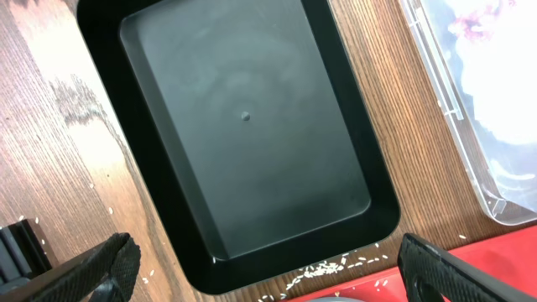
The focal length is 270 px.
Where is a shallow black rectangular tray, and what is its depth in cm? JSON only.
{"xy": [226, 71], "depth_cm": 25.2}
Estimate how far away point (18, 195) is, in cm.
27.7
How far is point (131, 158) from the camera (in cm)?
26.7
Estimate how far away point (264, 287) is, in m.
0.28
